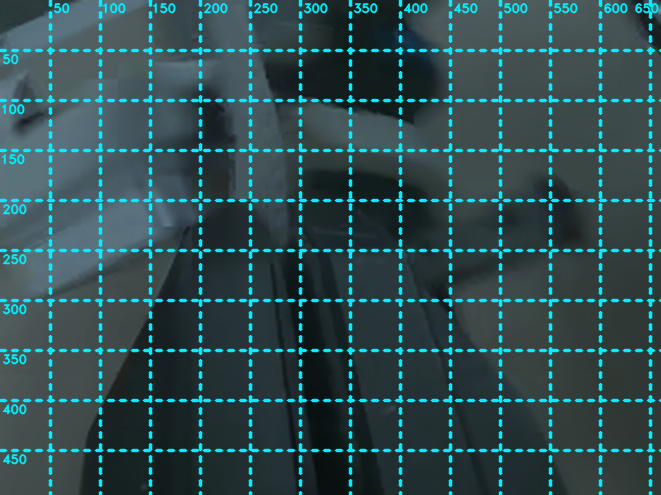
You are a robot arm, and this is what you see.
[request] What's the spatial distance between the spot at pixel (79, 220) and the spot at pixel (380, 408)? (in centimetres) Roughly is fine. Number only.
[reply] 35
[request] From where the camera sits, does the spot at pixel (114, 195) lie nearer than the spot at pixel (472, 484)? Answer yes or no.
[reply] no
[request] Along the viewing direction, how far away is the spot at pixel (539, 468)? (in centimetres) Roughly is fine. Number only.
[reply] 7
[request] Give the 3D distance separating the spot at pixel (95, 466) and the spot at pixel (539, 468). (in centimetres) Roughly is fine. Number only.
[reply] 3
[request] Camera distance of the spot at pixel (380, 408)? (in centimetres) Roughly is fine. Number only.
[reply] 7
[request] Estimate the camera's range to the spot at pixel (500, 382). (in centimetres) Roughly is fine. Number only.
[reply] 7
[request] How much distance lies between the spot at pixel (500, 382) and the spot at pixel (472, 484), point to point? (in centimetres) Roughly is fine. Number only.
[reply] 1
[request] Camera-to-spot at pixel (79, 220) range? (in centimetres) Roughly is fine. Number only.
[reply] 40
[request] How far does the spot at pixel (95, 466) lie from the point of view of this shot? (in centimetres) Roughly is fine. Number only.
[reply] 6
